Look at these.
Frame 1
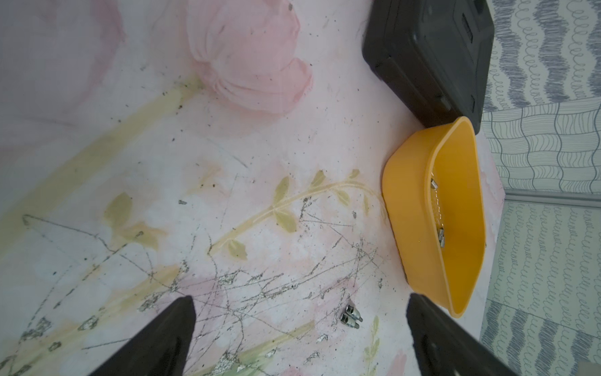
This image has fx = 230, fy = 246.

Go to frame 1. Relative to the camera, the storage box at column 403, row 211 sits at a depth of 10.9 in.
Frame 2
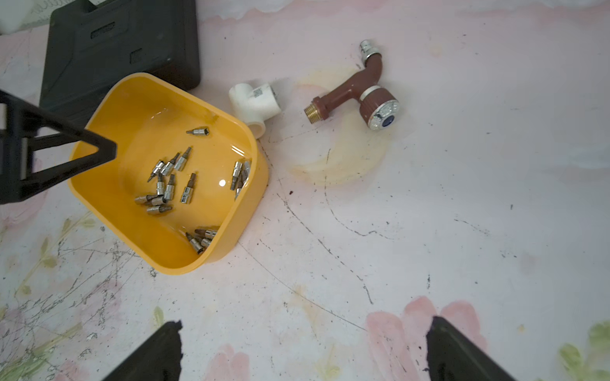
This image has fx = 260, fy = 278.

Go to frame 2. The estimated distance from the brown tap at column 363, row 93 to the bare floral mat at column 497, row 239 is 7.4 in.
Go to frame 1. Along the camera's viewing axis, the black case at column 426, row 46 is 8.8 in out.
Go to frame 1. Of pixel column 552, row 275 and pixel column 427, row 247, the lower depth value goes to pixel column 427, row 247.
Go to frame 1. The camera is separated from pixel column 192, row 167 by 6.1 in.
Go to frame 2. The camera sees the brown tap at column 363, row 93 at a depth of 11.2 in.
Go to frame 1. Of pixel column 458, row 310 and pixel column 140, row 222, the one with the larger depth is pixel column 458, row 310.
